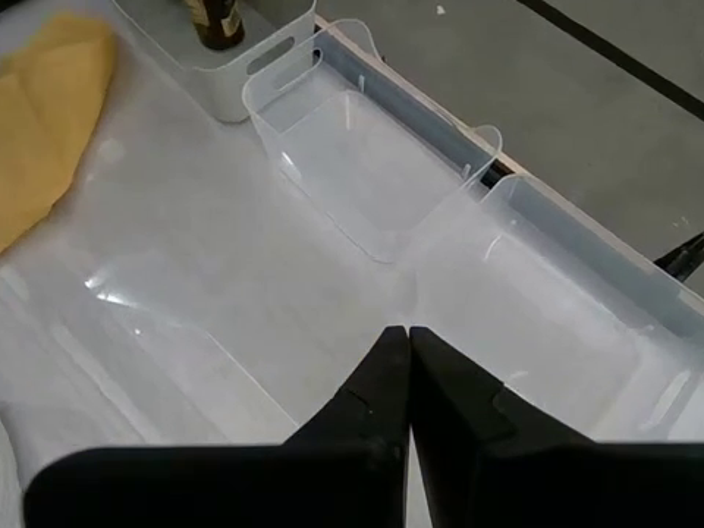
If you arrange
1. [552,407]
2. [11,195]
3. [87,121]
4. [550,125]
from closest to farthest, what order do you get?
[552,407] → [11,195] → [87,121] → [550,125]

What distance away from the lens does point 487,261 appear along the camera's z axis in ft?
1.426

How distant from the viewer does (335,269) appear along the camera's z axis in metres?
0.432

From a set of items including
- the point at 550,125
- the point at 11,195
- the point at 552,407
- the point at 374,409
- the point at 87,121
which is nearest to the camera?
the point at 374,409

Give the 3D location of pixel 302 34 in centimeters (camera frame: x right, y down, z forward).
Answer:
(-4.6, -21.5, 44.9)

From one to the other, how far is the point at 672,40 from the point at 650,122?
1.299ft

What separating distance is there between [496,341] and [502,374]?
1.14 inches

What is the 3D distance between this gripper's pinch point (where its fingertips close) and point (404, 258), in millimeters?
330

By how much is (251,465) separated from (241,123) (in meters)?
0.496

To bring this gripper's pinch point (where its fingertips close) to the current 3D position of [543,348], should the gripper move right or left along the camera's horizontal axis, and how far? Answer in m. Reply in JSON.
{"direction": "right", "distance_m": 0.151}

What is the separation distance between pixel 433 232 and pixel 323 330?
0.451ft

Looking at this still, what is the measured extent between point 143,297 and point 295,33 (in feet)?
0.903

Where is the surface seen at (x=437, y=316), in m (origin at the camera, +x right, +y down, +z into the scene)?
(0.075, 0.046, 0.416)

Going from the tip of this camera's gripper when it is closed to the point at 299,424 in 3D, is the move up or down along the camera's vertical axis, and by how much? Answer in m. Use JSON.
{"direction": "down", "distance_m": 0.110}

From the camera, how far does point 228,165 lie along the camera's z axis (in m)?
0.475

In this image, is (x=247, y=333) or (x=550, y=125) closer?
(x=247, y=333)

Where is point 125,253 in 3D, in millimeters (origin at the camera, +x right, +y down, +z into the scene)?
(-206, -10, 438)

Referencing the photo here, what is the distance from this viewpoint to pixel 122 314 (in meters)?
0.416

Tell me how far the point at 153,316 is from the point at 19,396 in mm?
118

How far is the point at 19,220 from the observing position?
1.421 feet

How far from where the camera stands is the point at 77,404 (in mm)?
387

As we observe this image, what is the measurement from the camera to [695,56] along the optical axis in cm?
160.5

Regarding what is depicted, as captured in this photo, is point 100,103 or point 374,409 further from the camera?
point 100,103

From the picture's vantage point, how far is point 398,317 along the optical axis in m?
0.416

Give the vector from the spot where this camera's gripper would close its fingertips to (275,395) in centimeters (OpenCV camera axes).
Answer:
(-7.7, 8.8, 28.2)

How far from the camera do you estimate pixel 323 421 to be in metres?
0.064

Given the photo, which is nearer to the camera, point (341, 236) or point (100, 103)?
point (341, 236)
